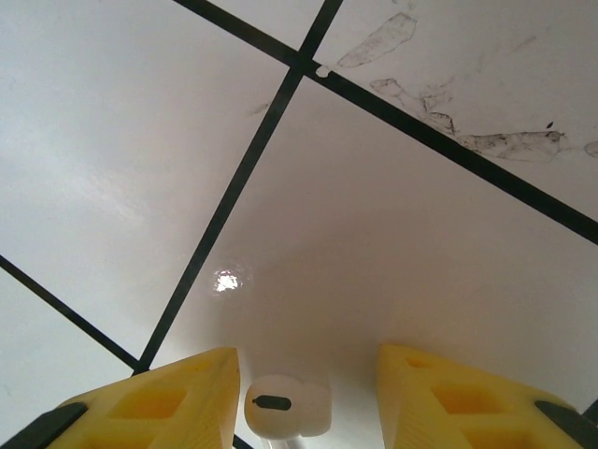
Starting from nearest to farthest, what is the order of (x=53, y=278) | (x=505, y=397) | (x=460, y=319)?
(x=505, y=397) → (x=460, y=319) → (x=53, y=278)

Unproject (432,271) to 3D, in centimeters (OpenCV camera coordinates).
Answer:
(3.2, 1.0, 8.7)

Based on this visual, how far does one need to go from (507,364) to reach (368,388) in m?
0.034

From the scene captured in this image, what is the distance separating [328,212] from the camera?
0.300 feet

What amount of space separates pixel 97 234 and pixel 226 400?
0.212 ft

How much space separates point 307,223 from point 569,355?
0.219ft

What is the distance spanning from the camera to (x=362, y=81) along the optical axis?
85mm

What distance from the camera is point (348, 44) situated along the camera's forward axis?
3.33 inches

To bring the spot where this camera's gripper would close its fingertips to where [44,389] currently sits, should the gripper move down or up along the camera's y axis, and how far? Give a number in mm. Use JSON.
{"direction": "down", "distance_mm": 21}

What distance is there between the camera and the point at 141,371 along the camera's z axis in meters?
0.114

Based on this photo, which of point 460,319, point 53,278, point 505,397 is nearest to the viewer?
point 505,397

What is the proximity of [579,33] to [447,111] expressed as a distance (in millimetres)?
28

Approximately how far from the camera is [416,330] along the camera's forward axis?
3.55 inches

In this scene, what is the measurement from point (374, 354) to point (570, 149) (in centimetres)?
6.4

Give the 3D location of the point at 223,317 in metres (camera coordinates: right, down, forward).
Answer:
(-0.021, 0.025, 0.103)

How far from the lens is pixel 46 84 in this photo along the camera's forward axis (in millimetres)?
107

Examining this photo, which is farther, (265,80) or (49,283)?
(49,283)

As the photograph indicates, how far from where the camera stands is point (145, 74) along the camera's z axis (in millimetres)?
99

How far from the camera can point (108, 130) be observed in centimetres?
10.4

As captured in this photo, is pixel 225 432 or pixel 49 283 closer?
pixel 225 432

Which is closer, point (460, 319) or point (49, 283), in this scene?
point (460, 319)

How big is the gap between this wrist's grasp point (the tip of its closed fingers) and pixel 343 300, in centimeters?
1.9

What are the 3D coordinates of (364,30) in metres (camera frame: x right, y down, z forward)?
(0.015, -0.045, 0.083)

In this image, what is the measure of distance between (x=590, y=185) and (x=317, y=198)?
0.193 feet

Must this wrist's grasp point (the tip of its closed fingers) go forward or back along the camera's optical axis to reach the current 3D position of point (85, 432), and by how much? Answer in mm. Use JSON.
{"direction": "back", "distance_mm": 37}

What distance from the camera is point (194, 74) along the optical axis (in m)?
0.095

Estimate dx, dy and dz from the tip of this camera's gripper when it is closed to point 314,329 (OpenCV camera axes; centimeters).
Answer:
(0.2, -0.8, 0.4)
